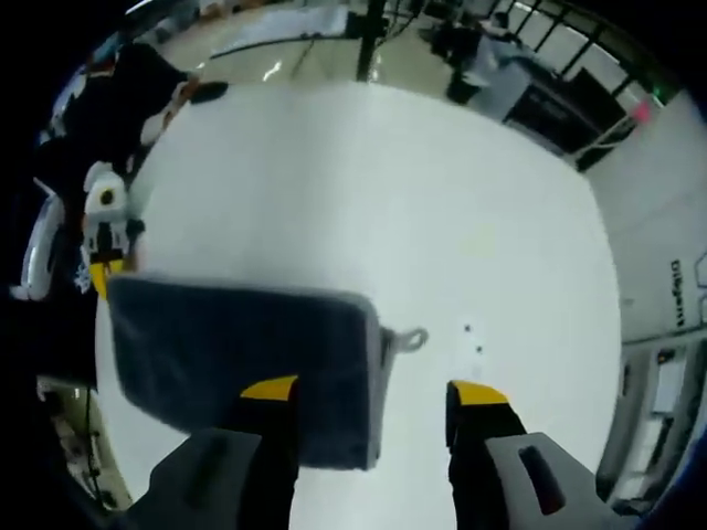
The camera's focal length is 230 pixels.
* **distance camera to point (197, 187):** 25.9 cm
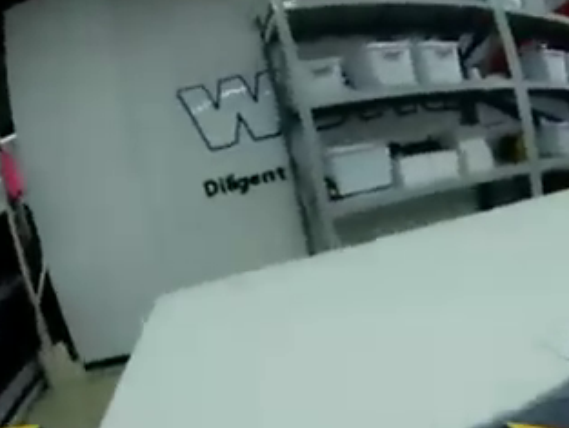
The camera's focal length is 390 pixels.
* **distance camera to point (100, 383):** 191.9 cm
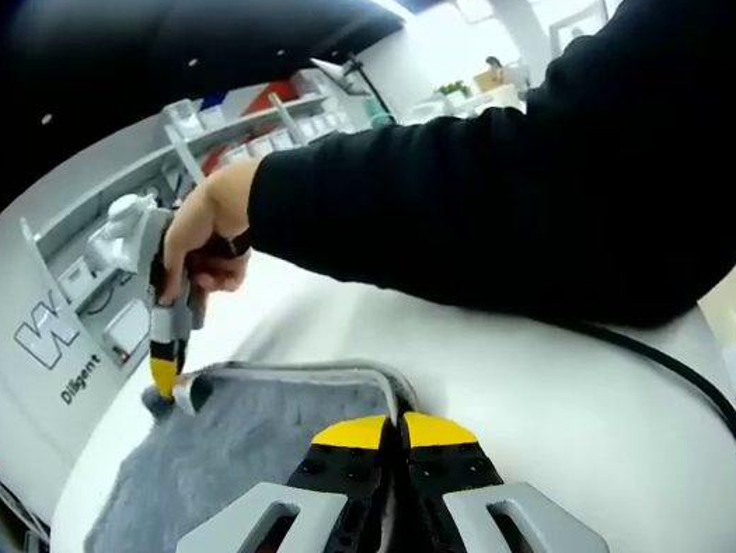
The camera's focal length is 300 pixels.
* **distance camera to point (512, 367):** 12.4 cm
